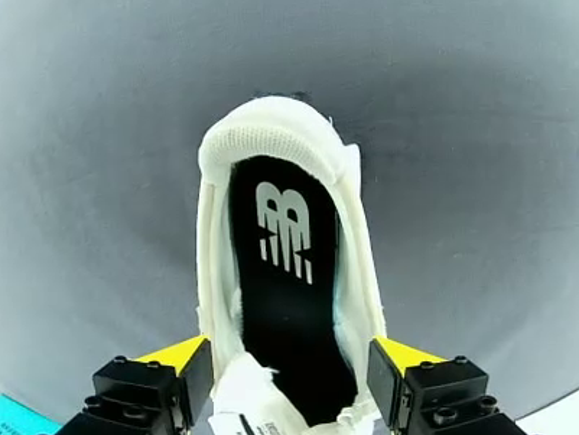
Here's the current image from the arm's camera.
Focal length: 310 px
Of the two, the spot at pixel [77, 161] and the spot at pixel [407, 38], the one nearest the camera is the spot at pixel [407, 38].
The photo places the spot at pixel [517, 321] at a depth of 205mm.
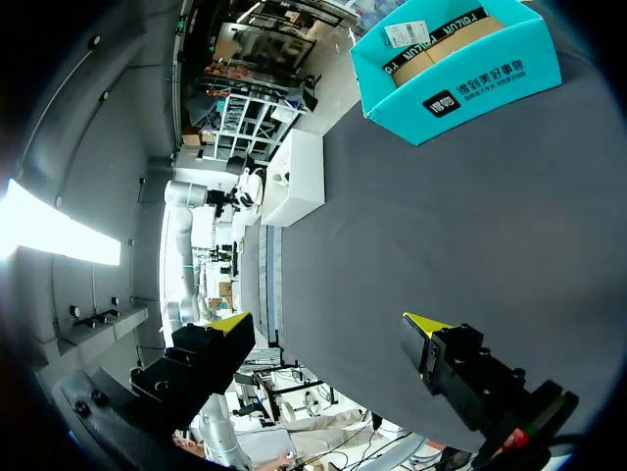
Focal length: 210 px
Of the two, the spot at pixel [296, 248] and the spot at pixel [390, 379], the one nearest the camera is the spot at pixel [390, 379].
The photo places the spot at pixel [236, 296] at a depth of 4228mm.
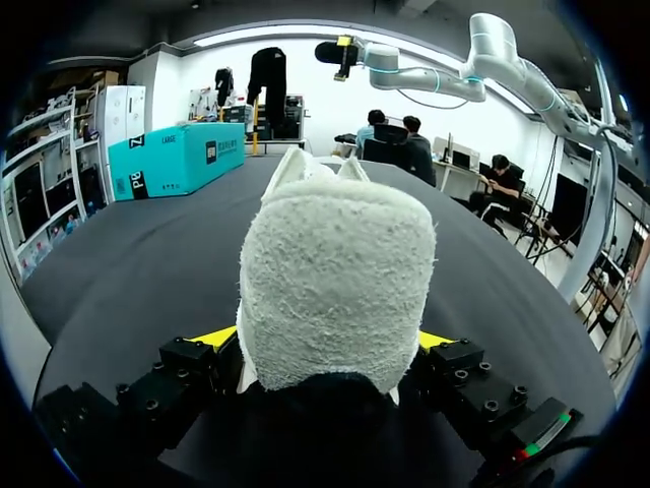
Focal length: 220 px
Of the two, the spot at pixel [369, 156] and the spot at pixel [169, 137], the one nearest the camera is the spot at pixel [169, 137].
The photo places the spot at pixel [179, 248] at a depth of 216mm.
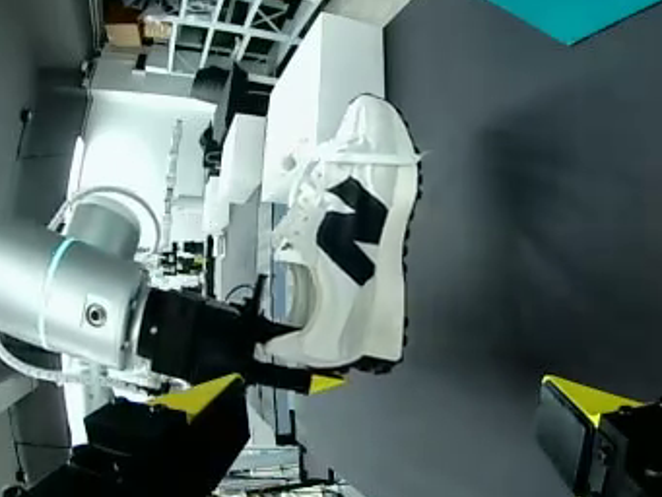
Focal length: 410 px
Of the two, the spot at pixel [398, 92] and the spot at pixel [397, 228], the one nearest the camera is the spot at pixel [397, 228].
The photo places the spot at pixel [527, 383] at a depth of 404mm.
